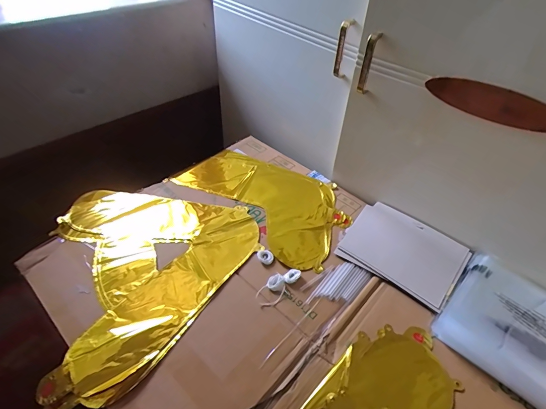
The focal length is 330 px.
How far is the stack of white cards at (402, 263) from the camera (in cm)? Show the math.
Endpoints: (353, 222), (456, 282)
Actual size ~ 22.5 cm
Apparent size = sqrt((456 - 353)**2 + (282 - 222)**2) = 119 px
Distance from the camera = focal length * actual size / apparent size = 330 * 22.5 / 119 = 62.4 cm
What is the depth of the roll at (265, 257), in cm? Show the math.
Endpoints: (257, 257), (274, 257)
Actual size ~ 3.0 cm
Apparent size = 274 - 257 = 17 px
Distance from the camera = focal length * actual size / apparent size = 330 * 3.0 / 17 = 58.2 cm
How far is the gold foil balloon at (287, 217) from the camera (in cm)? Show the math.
Endpoints: (187, 169), (323, 269)
Actual size ~ 36.7 cm
Apparent size = sqrt((323 - 187)**2 + (269 - 169)**2) = 169 px
Distance from the camera = focal length * actual size / apparent size = 330 * 36.7 / 169 = 71.7 cm
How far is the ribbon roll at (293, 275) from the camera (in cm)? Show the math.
Endpoints: (285, 282), (299, 270)
Actual size ~ 3.2 cm
Apparent size = sqrt((299 - 285)**2 + (282 - 270)**2) = 18 px
Distance from the camera = focal length * actual size / apparent size = 330 * 3.2 / 18 = 58.7 cm
